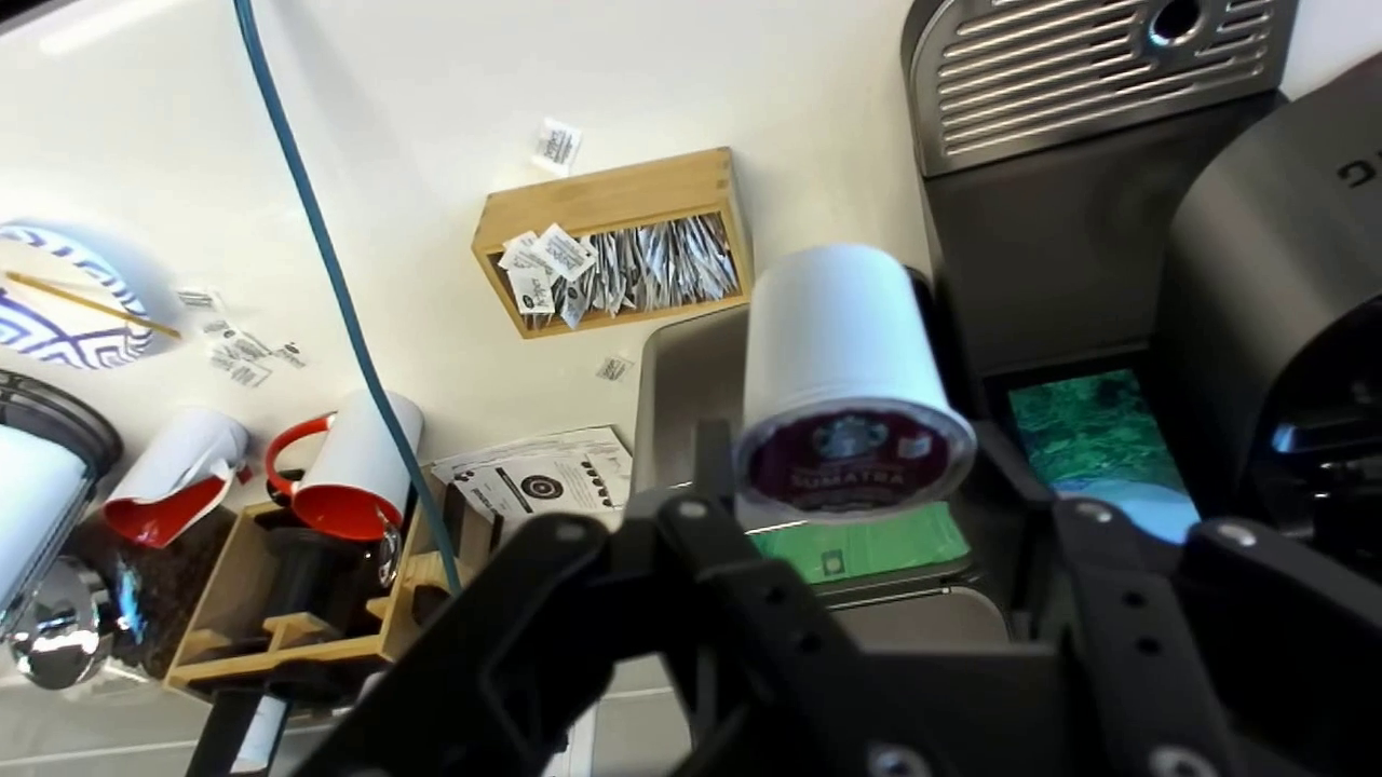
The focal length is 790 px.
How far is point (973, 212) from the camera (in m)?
0.473
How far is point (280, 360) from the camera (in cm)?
69.8
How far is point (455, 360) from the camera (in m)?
0.697
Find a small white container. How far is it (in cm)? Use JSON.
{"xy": [856, 444], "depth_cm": 15.3}
